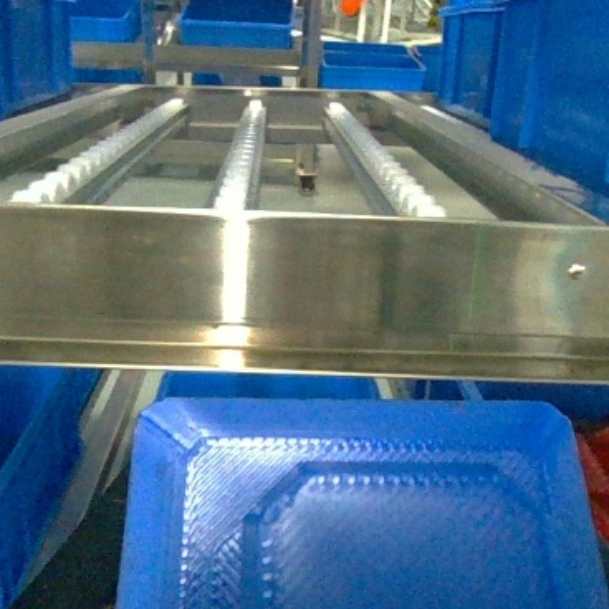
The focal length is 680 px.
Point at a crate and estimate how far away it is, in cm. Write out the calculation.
Position in the image: (283, 517)
Opposite edges: (124, 545), (596, 545)
Size in the image = 596 − 124 = 472 px
Actual size ≈ 4.4 cm
Distance from the camera = focal length × actual size ÷ size in the image = 680 × 4.4 ÷ 472 = 6.3 cm
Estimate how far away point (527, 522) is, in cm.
6.4
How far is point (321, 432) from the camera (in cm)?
6.6
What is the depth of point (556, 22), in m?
0.610
